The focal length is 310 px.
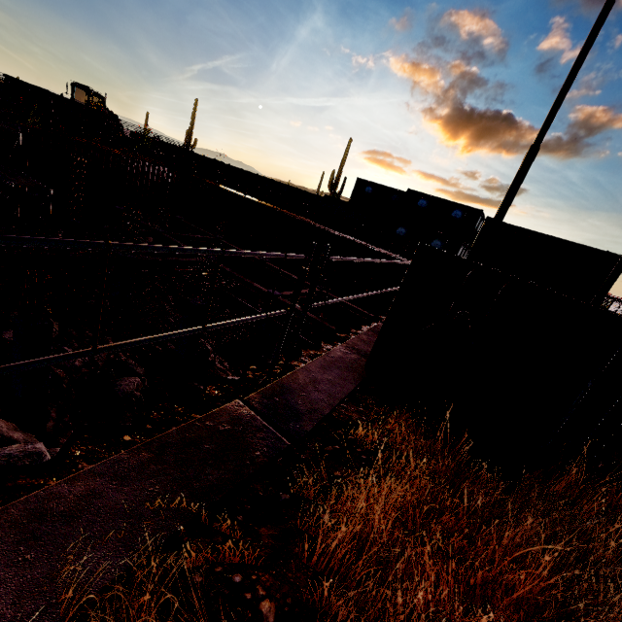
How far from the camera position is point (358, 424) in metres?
2.93

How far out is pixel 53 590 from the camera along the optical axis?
1.23 meters

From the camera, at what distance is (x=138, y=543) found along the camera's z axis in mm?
1464

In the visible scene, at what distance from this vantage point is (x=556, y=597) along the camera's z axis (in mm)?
1710

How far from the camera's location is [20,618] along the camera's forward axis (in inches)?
44.7

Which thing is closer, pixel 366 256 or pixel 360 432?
pixel 360 432

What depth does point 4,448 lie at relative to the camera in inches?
282

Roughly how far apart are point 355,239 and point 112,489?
25.4m

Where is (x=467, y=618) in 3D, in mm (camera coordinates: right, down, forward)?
(825, 1616, 1634)

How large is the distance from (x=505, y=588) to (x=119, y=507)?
2.12 metres

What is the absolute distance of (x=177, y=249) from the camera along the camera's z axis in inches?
60.0

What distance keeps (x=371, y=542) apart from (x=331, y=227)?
2674 cm

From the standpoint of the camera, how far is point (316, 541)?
165cm

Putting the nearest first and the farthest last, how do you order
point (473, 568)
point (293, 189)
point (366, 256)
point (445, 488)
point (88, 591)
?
point (88, 591), point (473, 568), point (445, 488), point (366, 256), point (293, 189)

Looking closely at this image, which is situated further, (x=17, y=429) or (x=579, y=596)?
(x=17, y=429)

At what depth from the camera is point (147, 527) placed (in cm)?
154

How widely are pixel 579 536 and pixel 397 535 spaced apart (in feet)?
4.59

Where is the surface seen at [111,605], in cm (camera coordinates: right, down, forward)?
(-81, 120, 126)

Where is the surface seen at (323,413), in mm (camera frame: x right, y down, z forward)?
(111, 936, 2840)

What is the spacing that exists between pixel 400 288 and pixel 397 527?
90.7 inches

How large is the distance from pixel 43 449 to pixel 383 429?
8.43 metres

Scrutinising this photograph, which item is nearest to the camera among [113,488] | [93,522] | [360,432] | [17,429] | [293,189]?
[93,522]
